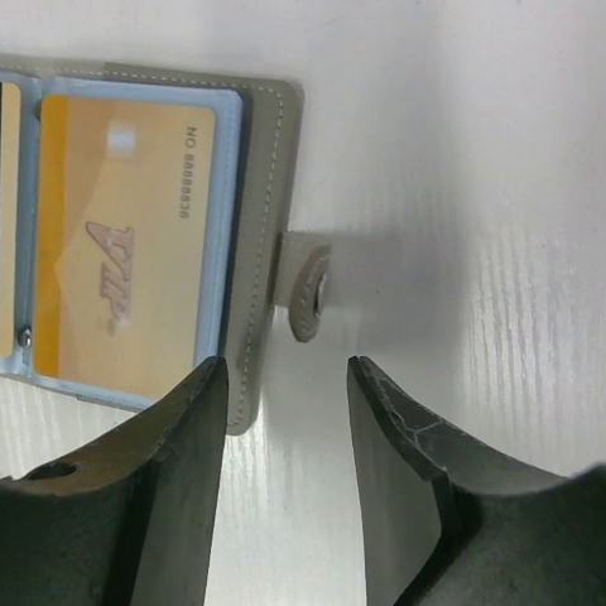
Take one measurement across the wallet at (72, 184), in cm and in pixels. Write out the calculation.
Physical size ≈ 10.1 cm
Endpoints: (51, 387), (85, 62)
Size in pixels = √((85 − 51)² + (387 − 62)²) = 327 px
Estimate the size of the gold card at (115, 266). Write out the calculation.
Physical size ≈ 8.4 cm
Endpoints: (105, 388), (129, 101)
Size in pixels = √((129 − 105)² + (388 − 101)²) = 288 px
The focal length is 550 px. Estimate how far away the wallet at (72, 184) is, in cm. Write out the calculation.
Depth = focal length × physical size ÷ size in pixels = 550 × 10.1 ÷ 327 = 17.0 cm
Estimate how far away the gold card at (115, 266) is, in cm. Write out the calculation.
Depth = focal length × physical size ÷ size in pixels = 550 × 8.4 ÷ 288 = 16.0 cm
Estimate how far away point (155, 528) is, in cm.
6.7
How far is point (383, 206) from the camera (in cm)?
15.0
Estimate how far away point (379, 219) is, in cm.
15.1
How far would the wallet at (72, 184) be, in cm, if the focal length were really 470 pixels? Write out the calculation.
Depth = focal length × physical size ÷ size in pixels = 470 × 10.1 ÷ 327 = 14.5 cm
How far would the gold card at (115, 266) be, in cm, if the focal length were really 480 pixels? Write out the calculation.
Depth = focal length × physical size ÷ size in pixels = 480 × 8.4 ÷ 288 = 14.0 cm
